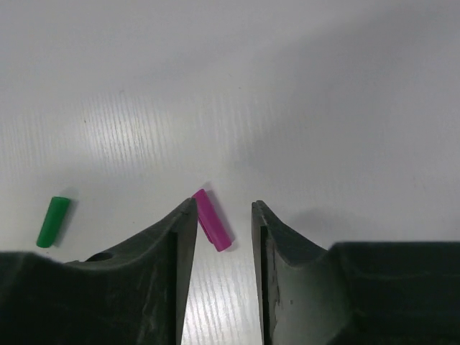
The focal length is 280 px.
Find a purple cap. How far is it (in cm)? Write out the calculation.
Location: (211, 224)
Endpoints: (195, 193), (224, 249)
Span in pixels = √((224 − 195)² + (249 − 193)²) = 63 px
Real span ≈ 4.1 cm
Distance = focal length × real span / span in pixels = 280 × 4.1 / 63 = 18.2 cm
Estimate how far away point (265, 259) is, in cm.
8.1
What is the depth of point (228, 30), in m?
0.192
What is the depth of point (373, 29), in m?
0.173
